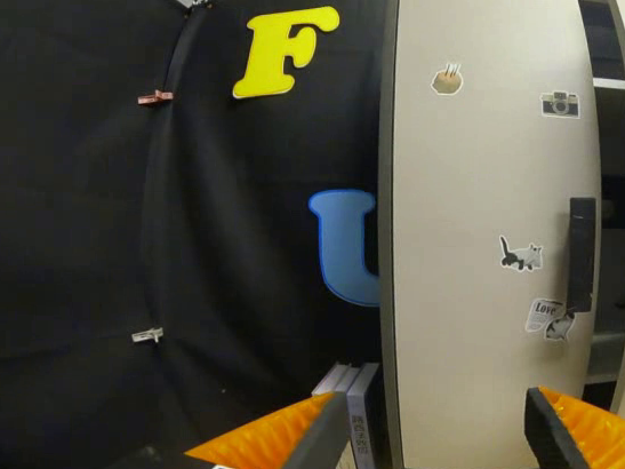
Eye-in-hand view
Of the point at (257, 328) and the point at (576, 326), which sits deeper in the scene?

point at (257, 328)

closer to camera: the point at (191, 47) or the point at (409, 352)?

point at (409, 352)

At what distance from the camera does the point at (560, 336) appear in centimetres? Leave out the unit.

37.3

